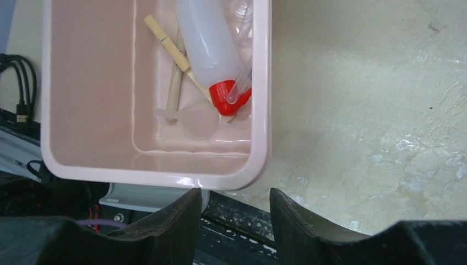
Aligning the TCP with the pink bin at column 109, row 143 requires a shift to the left.
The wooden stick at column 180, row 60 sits 0.318 metres from the camera.
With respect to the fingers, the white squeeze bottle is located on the left.
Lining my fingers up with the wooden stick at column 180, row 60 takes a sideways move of 0.071 metres to the left.
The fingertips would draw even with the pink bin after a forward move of 0.120 metres.
